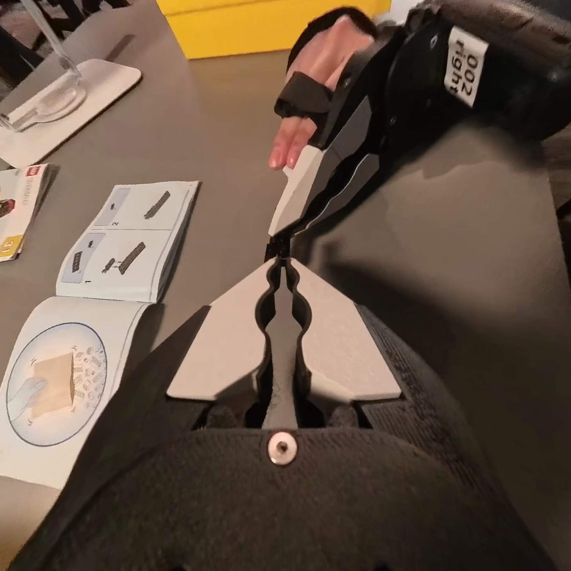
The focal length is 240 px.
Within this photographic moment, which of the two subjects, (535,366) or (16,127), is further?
(16,127)

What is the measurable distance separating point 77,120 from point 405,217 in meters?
0.452

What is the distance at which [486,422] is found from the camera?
0.448 feet

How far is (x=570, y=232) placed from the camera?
0.264 metres

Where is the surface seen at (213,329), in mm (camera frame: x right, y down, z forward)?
(-25, 15, 85)

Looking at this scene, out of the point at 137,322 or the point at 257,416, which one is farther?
the point at 137,322

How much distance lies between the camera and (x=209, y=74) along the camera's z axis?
0.337 meters

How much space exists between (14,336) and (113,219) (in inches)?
5.24

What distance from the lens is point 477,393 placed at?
5.63 inches

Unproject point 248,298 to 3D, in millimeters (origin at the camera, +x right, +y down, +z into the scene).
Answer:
(-15, 5, 100)

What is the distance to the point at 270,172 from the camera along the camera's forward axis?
0.243 m

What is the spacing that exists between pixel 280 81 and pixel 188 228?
23.2cm

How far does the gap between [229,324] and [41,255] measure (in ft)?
0.931

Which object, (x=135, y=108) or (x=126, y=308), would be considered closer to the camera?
(x=126, y=308)

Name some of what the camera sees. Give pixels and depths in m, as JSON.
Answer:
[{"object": "bench", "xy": [216, 139], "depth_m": 0.278}]

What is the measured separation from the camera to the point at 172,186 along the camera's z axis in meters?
0.254

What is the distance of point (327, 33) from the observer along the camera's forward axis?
16.6 cm

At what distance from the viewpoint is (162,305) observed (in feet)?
0.658
